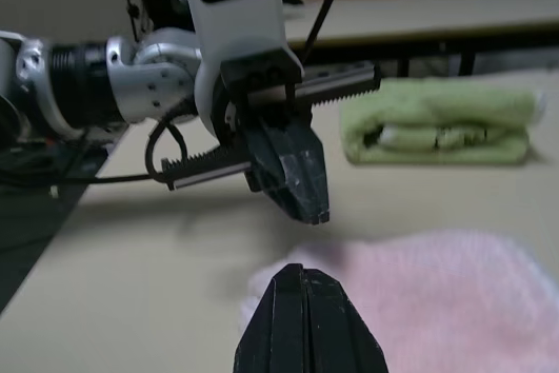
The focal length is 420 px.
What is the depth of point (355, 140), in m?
0.398
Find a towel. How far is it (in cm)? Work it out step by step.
Pixel: (446, 121)
Edge pixels: (341, 121), (536, 121)
Apparent size = 536 - 341 = 195 px
Actual size ≈ 16.9 cm
Distance = focal length · actual size / apparent size = 420 · 16.9 / 195 = 36.4 cm
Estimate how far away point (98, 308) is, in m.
0.250
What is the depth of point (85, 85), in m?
0.286
